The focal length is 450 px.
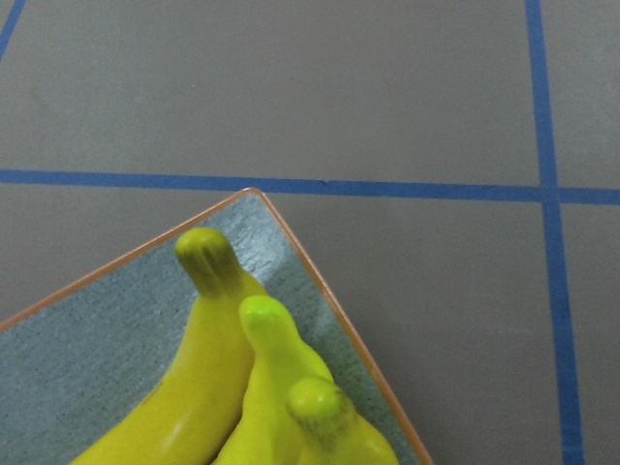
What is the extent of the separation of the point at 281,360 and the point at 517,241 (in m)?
0.171

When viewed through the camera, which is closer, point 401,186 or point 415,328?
point 415,328

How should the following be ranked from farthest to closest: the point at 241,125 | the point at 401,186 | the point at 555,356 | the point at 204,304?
the point at 241,125 → the point at 401,186 → the point at 555,356 → the point at 204,304

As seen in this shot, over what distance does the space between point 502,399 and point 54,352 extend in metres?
0.222

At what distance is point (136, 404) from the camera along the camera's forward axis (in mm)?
202

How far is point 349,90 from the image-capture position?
308mm

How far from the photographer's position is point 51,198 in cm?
30.5

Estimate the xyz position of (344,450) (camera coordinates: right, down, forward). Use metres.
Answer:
(0.011, 0.066, 0.138)

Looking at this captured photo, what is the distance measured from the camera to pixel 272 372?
15.7 centimetres

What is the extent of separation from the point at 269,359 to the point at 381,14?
0.275 metres

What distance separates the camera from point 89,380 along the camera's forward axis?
0.675 ft

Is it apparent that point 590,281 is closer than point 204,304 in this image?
No

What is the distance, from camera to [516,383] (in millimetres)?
235

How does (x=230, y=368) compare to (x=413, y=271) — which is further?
(x=413, y=271)

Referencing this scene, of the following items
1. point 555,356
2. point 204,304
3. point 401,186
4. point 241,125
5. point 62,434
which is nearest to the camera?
point 204,304

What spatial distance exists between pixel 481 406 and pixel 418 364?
0.037 m

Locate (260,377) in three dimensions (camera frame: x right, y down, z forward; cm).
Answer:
(-1.8, 5.1, 16.0)

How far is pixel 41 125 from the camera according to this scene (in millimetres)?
327

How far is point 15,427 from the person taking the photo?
20.0cm

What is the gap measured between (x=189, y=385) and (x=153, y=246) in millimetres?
75

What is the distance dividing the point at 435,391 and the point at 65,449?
0.179 metres

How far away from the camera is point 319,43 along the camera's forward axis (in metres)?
0.325

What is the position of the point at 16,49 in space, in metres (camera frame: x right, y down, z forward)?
(-0.234, -0.147, 0.356)
